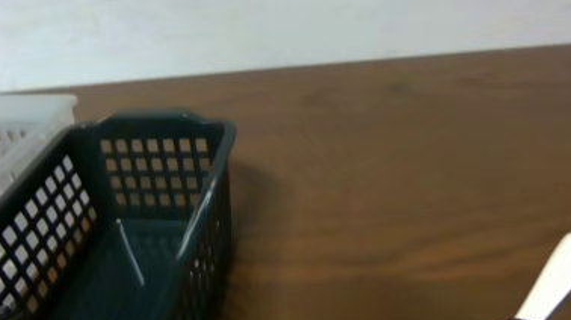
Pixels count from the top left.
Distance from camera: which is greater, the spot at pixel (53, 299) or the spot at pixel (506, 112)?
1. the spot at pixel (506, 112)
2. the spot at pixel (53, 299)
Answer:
1
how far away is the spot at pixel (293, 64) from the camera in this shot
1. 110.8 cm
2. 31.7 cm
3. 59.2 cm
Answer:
3
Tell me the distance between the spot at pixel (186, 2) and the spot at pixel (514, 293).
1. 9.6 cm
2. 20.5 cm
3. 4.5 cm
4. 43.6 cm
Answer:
4
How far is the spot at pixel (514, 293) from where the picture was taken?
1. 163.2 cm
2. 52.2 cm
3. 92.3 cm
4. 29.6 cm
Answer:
4
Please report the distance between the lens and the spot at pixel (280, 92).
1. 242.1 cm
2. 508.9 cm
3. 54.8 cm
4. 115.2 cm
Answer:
3
